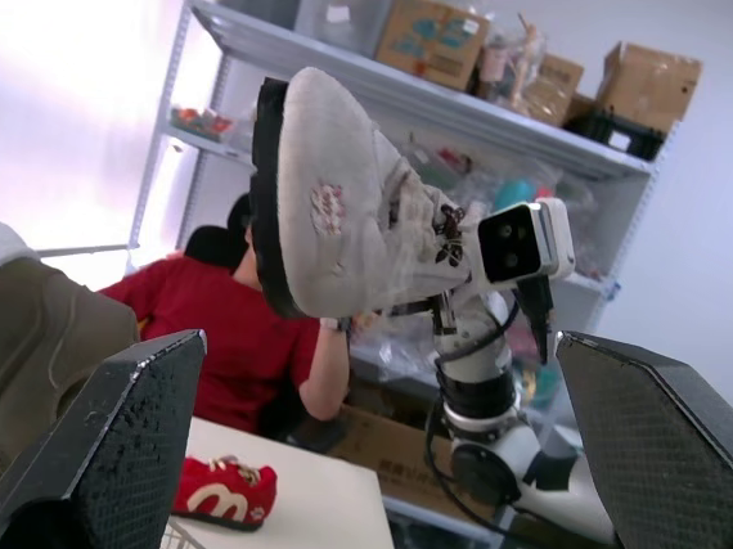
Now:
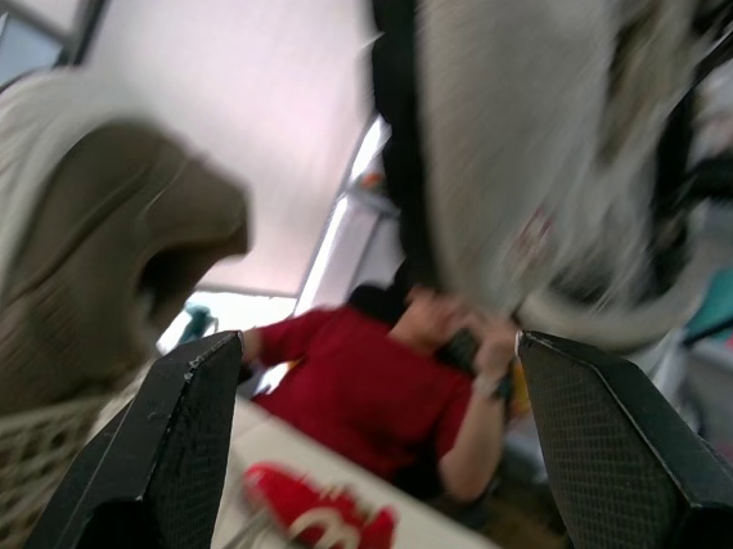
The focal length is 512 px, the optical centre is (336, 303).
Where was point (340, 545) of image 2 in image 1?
[232, 509]
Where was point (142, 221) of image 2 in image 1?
[46, 366]
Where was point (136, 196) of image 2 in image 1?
[36, 346]
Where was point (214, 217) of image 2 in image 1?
[106, 342]
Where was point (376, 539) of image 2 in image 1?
[261, 497]
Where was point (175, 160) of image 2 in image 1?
[62, 302]
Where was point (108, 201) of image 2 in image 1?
[11, 358]
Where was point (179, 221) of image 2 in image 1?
[78, 355]
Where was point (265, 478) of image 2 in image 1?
hidden
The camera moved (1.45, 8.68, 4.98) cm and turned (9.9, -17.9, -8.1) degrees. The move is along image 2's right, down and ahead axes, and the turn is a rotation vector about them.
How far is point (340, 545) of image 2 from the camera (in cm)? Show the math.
Same point in image 1: (232, 509)
Lens distortion: small
Without the rotation = (232, 509) rotated by (-9.9, 17.9, 8.1) degrees = (355, 607)
Parallax in y = 607 - 545 = 62 px
Pixels from centre = 607 - 303 = 304 px
Depth = (focal length · move down - pixels from centre · move ahead) / parallax = (512 · 8.68 - 304 · 4.98) / 62 = (4444.16 - 1513.92) / 62 = 2930.24 / 62 = 47.3 cm
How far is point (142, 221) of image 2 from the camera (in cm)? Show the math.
Same point in image 1: (46, 366)
Lens distortion: small
Without the rotation = (46, 366) rotated by (-9.9, 17.9, 8.1) degrees = (214, 418)
Parallax in y = 418 - 221 = 197 px
Pixels from centre = 418 - 303 = 115 px
Depth = (focal length · move down - pixels from centre · move ahead) / parallax = (512 · 8.68 - 115 · 4.98) / 197 = (4444.16 - 572.7) / 197 = 3871.46 / 197 = 19.7 cm
